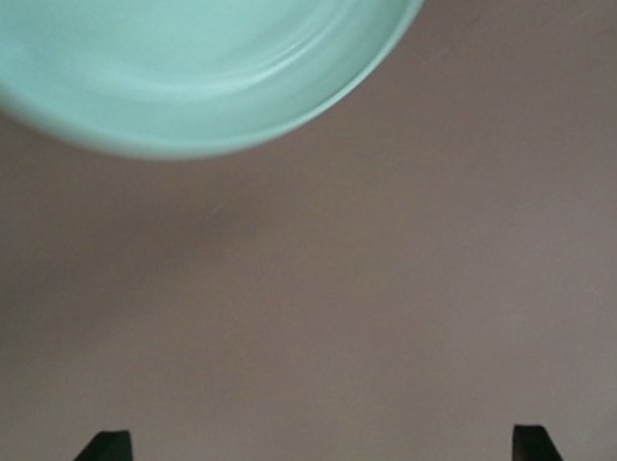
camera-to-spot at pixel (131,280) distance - 13 inches
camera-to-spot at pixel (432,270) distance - 15 inches
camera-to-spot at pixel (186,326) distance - 14 inches
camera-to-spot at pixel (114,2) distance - 10 inches
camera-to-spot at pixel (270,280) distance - 14 inches
